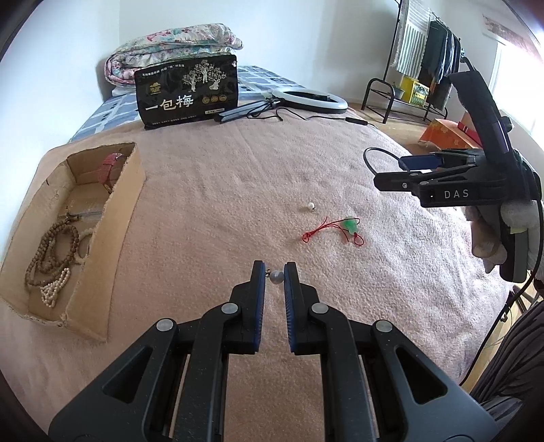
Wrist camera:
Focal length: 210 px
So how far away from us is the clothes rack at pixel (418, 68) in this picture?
54.0 in.
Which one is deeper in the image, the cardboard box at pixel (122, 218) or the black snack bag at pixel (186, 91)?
The black snack bag.
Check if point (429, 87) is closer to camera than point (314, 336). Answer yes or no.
No.
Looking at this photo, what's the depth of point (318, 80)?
65.4 in.
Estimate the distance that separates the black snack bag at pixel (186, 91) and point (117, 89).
31.0 in.
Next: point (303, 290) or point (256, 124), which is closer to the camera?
Point (303, 290).
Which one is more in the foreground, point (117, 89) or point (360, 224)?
Point (360, 224).
